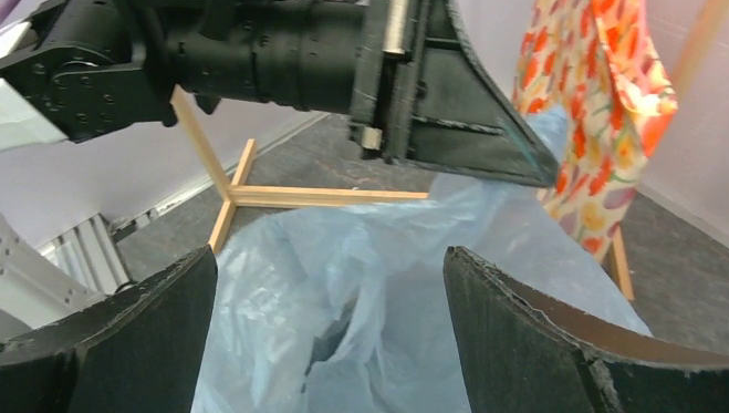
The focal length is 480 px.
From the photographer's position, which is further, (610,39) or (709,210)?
(709,210)

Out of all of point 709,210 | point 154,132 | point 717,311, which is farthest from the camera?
point 154,132

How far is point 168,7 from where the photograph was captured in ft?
0.751

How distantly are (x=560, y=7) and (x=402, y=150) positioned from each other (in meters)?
0.428

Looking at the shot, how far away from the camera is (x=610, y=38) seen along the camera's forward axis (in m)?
0.376

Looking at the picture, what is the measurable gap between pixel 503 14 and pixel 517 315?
0.820 m

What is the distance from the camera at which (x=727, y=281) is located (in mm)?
647

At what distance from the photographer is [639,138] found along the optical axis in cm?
31.8

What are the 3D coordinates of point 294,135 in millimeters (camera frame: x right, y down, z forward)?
(-134, -134, 902)

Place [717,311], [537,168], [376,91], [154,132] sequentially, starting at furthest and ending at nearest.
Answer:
[154,132], [717,311], [537,168], [376,91]

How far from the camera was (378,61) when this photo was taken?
214mm

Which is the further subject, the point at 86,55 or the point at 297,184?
the point at 297,184

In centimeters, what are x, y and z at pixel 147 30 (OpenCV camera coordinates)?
(-11.0, -8.9, 23.3)

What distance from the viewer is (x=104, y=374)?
0.246 feet

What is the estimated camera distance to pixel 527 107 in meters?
0.605

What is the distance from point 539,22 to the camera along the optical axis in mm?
618

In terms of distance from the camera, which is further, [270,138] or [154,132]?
[270,138]

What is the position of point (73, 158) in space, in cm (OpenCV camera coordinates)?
(-47.6, -7.8, 74.9)

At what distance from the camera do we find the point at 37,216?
30.27 inches

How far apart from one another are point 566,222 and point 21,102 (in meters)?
0.409

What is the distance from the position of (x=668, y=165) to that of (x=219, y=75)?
27.34 inches

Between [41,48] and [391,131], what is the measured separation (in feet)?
0.607

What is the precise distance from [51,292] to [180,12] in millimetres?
380
